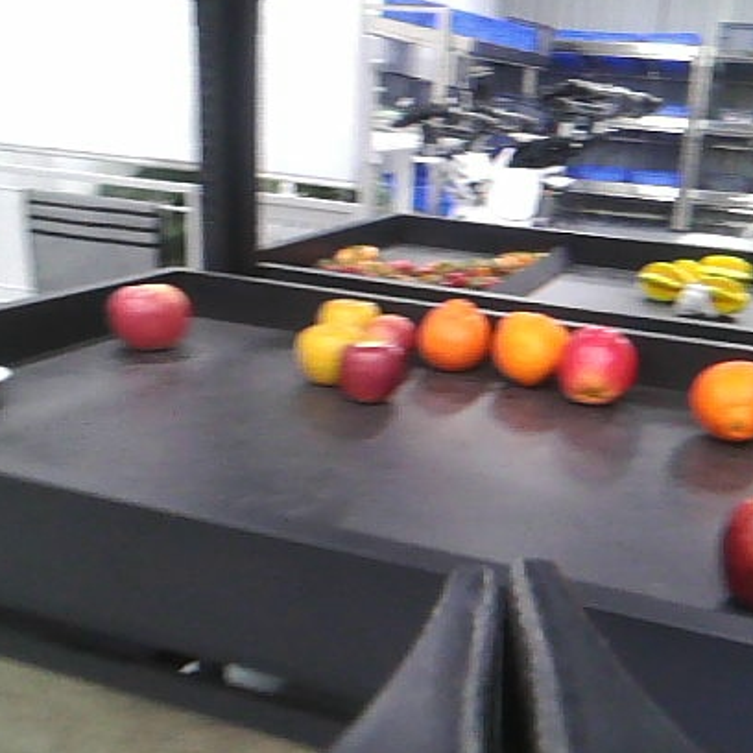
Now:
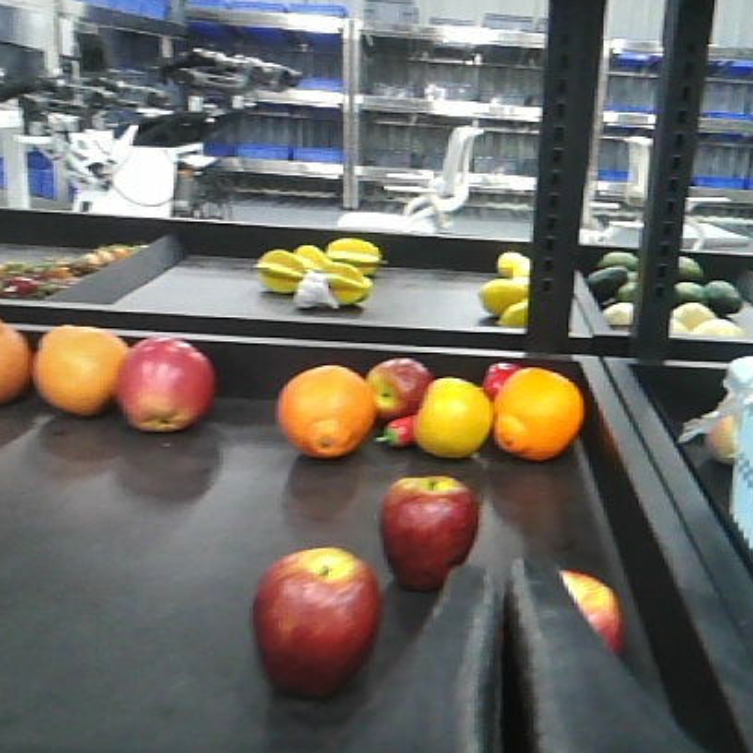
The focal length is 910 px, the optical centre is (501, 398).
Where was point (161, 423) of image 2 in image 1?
[590, 397]
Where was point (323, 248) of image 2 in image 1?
[697, 262]
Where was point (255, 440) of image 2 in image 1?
[663, 420]
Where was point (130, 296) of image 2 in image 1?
[538, 294]
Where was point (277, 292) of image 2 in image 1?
[656, 300]
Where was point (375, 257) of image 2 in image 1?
[746, 273]
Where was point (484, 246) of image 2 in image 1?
out of view
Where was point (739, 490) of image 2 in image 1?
out of view
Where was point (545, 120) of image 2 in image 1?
out of view
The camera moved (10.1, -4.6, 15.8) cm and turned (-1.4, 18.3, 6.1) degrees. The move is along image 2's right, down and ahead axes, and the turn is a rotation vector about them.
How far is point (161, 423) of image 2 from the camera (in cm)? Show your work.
In image 1: (590, 397)
Lens distortion: small
With the camera's turn undone = (590, 397) rotated by (1.4, -18.3, -6.1) degrees = (294, 381)
Disparity in x = 294 − 161 = 133 px
Pixels from centre = 294 − 501 = -207 px
Depth = (focal length × move right − pixels from centre × move ahead) ÷ disparity = (910 × 10.1 − (-207) × 15.8) ÷ 133 = (9191 − (-3270.6)) ÷ 133 = 12461.6 ÷ 133 = 93.7 cm
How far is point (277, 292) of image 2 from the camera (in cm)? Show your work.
In image 1: (656, 300)
Lens distortion: small
With the camera's turn undone = (656, 300) rotated by (1.4, -18.3, -6.1) degrees = (351, 277)
Disparity in x = 351 − 277 = 74 px
Pixels from centre = 351 − 501 = -150 px
Depth = (focal length × move right − pixels from centre × move ahead) ÷ disparity = (910 × 10.1 − (-150) × 15.8) ÷ 74 = (9191 − (-2370)) ÷ 74 = 11561 ÷ 74 = 156.2 cm
